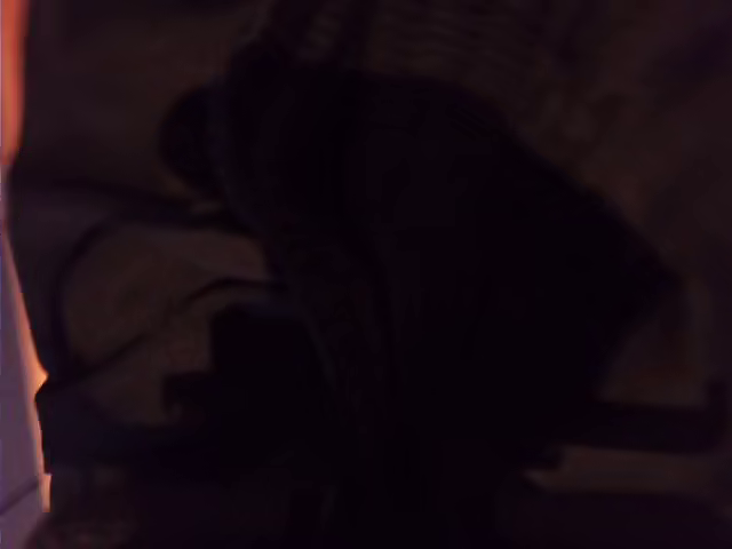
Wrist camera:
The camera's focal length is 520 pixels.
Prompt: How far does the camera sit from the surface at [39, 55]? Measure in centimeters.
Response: 23.9 centimeters.

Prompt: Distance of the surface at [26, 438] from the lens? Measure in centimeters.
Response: 23.8 centimeters.

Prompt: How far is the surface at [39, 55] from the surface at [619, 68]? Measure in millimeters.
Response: 265 millimeters.

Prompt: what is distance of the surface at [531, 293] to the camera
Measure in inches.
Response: 9.9 inches.

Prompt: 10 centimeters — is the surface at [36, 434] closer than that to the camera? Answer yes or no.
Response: No.

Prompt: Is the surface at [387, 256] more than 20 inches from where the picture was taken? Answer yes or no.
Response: No.

